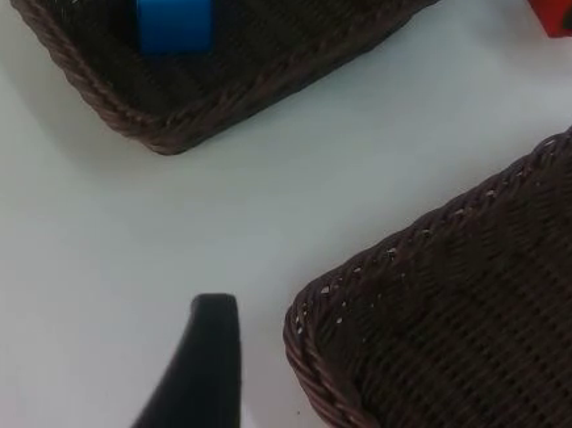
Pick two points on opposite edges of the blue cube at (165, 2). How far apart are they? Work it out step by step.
Real size ≈ 4.9 cm
Endpoints: (137, 4), (211, 0)
Size in the image = √((211 - 137)² + (4 - 0)²) = 74 px
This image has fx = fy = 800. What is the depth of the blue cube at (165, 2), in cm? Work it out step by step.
Distance = focal length × real size / size in the image = 800 × 4.9 / 74 = 53.0 cm
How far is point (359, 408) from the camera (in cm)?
38.5
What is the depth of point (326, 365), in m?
0.394
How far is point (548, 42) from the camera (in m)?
0.606
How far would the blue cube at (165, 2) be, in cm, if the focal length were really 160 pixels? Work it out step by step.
Distance = focal length × real size / size in the image = 160 × 4.9 / 74 = 10.6 cm
